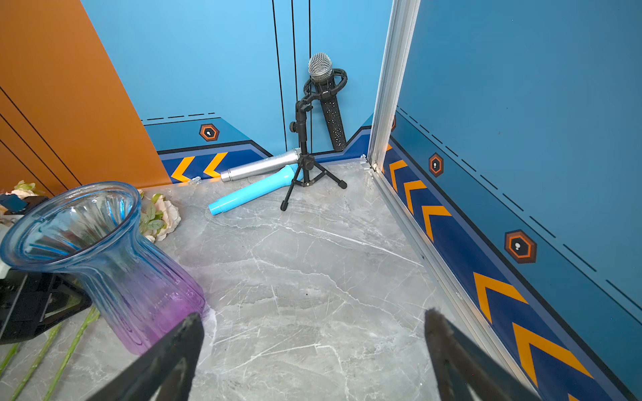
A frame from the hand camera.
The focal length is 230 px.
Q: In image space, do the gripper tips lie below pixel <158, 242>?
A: yes
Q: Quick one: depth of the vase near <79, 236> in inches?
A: 9.3
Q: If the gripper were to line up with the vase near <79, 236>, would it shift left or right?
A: left
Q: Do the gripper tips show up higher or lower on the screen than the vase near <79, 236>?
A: lower
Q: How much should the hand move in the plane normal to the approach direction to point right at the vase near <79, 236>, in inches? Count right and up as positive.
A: -9.8, -2.1
